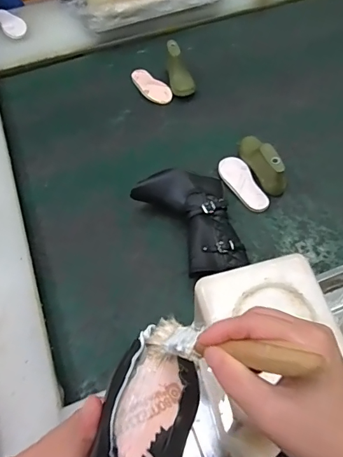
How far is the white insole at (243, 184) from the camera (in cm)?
80.8
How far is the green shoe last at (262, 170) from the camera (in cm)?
79.8
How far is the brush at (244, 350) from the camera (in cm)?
26.1
